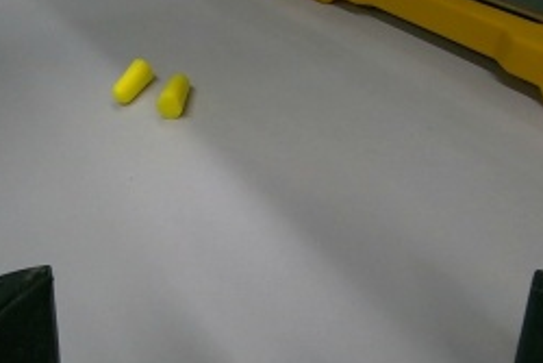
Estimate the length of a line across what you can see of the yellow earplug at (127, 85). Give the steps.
Physical size ≈ 2.6 cm
Endpoints: (115, 98), (149, 64)
Size in pixels = √((149 - 115)² + (98 - 64)²) = 48 px
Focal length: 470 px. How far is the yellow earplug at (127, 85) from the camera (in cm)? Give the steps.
Distance = focal length · physical size / size in pixels = 470 · 2.6 / 48 = 25.5 cm
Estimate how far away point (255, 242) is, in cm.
17.8
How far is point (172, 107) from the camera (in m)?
0.23
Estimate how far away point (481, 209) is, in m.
0.17
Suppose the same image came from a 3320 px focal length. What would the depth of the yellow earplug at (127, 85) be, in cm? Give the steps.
Distance = focal length · physical size / size in pixels = 3320 · 2.6 / 48 = 179.8 cm
